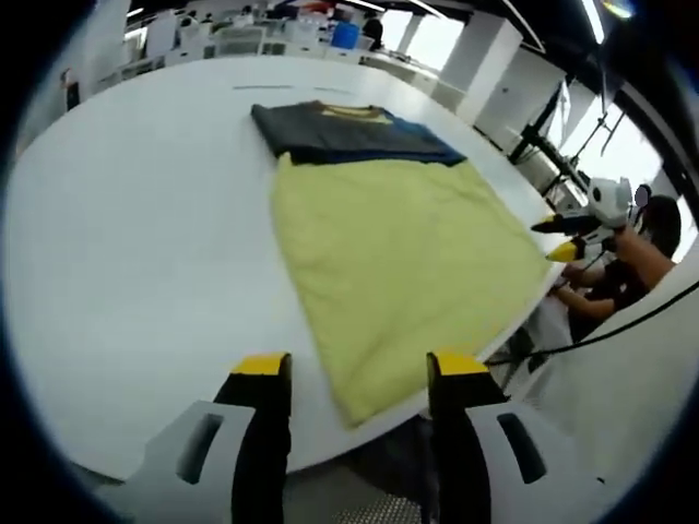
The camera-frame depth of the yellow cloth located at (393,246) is 7.8 inches.
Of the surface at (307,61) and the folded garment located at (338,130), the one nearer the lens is the folded garment located at (338,130).
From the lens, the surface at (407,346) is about 5.9 inches away.
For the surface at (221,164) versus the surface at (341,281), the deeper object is the surface at (221,164).
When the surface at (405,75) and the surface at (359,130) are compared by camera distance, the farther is the surface at (405,75).
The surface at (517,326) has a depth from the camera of 7.7 inches.
